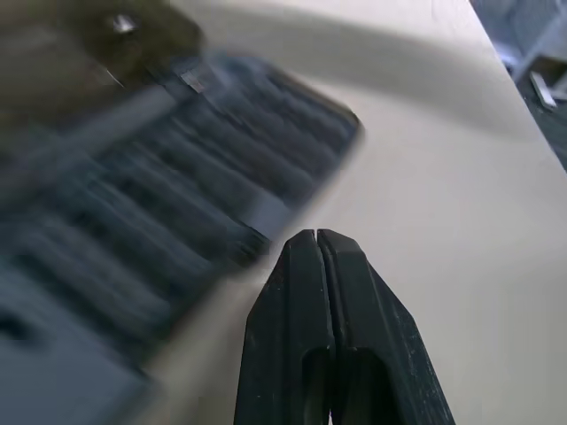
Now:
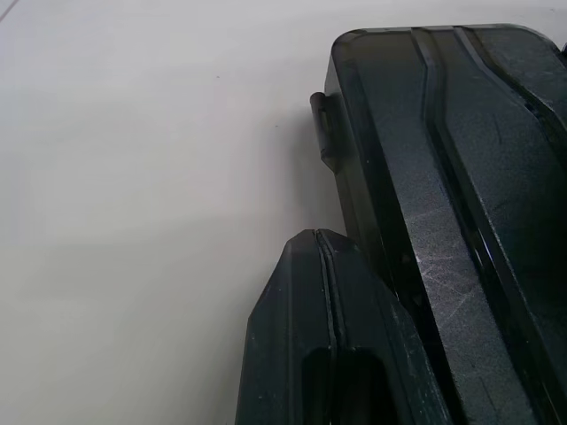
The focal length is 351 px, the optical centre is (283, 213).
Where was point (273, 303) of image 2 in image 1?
on the gripper
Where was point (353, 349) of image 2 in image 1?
on the gripper
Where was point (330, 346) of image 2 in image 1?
on the gripper
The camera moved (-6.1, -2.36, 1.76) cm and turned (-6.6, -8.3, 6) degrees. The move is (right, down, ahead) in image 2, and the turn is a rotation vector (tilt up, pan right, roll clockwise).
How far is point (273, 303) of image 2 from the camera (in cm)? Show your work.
In image 1: it moves with the camera, so can't triangulate
Depth ≈ 6.5 cm
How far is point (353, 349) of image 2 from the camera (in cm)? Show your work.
In image 1: it moves with the camera, so can't triangulate
Depth ≈ 5.7 cm
